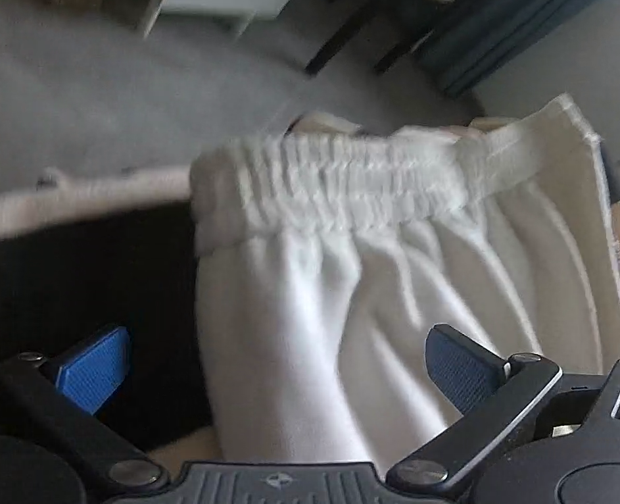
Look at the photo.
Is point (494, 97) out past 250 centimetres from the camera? no
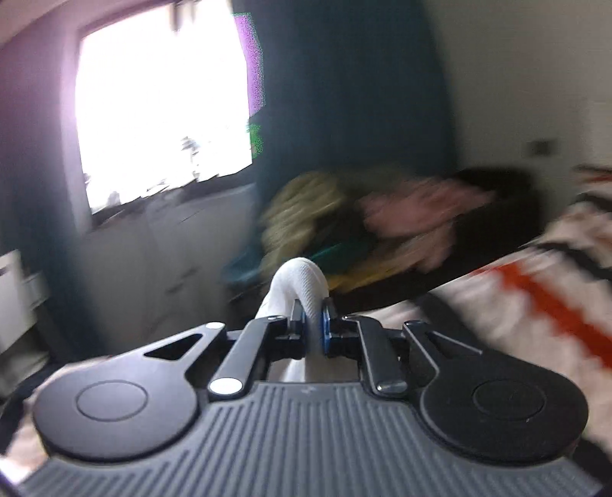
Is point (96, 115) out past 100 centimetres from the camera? yes
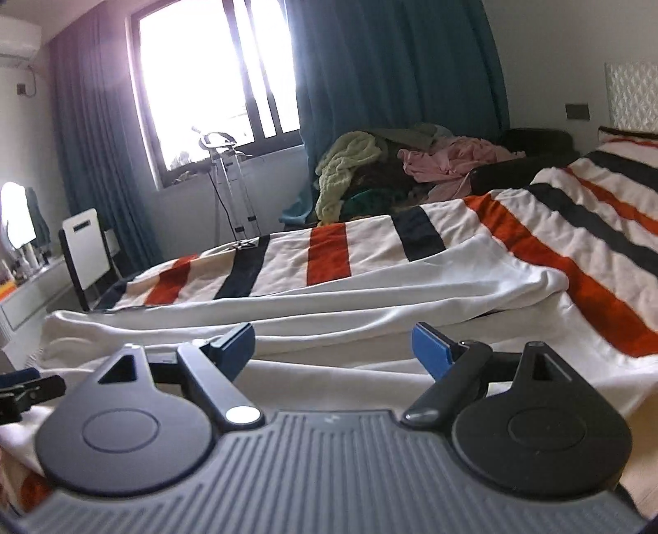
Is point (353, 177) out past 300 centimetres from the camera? no
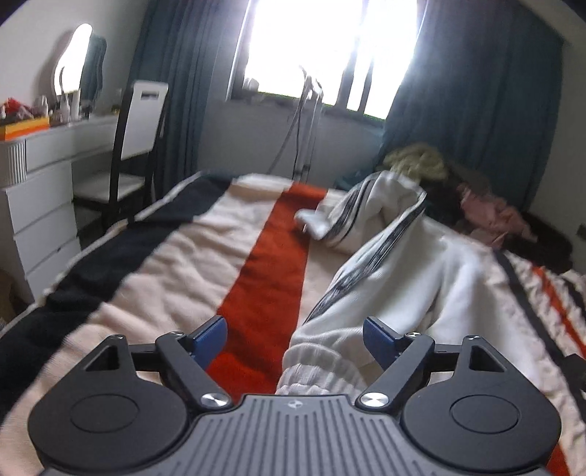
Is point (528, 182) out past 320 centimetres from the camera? no
